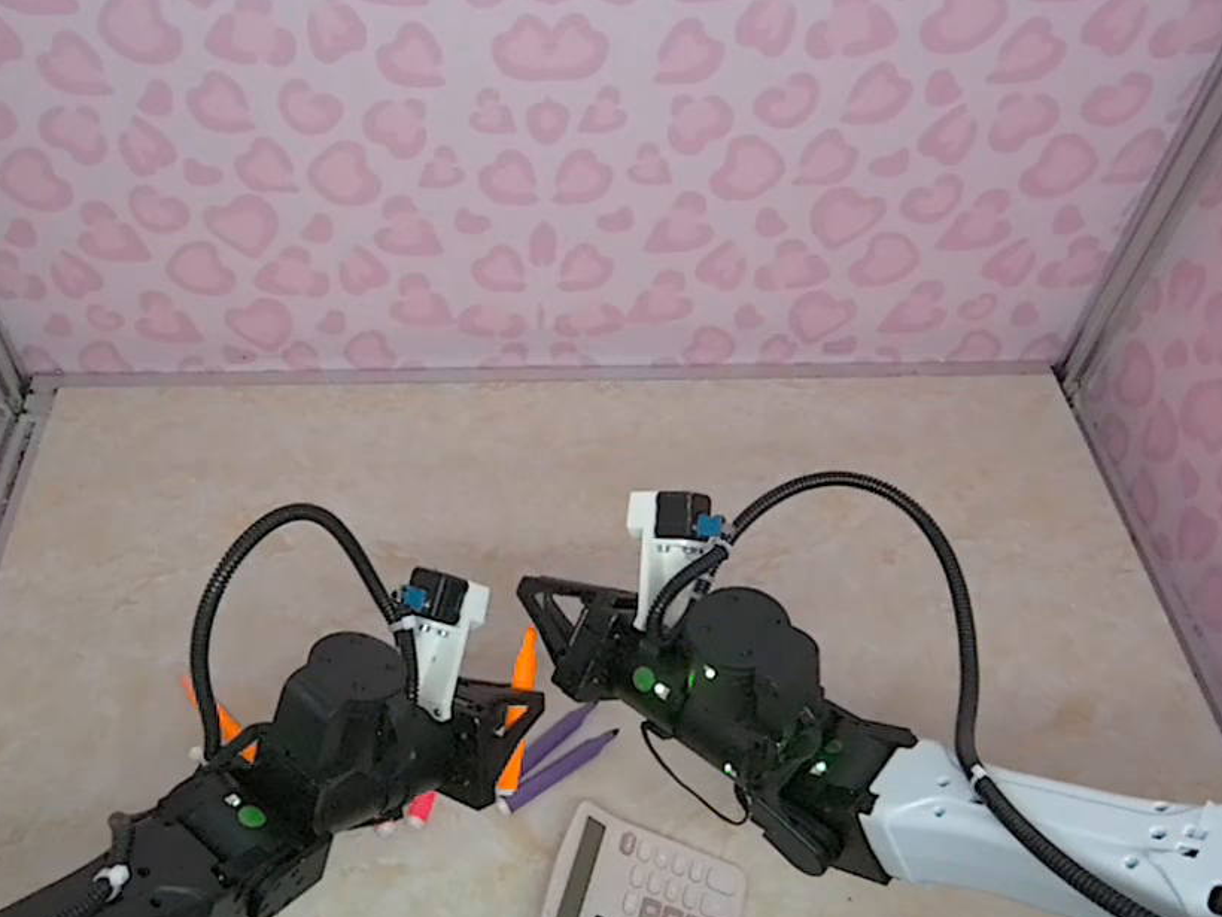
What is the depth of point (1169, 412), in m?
1.12
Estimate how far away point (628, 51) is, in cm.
98.9
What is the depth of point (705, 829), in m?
0.91
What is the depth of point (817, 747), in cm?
63.6
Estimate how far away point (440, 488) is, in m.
1.14
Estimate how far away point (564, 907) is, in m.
0.83
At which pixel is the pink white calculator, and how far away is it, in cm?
(650, 913), 84.3 cm
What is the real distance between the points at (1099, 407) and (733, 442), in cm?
42.7
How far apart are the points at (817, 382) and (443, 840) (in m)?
0.66
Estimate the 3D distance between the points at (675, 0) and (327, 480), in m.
0.56
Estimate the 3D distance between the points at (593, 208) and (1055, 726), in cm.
63.3
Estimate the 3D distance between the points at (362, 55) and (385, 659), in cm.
59.1
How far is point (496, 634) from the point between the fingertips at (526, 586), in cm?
7.6
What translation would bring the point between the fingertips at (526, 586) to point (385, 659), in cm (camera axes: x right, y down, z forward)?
-8.7, 2.6, -15.1
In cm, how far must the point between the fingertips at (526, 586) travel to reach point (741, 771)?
20.4
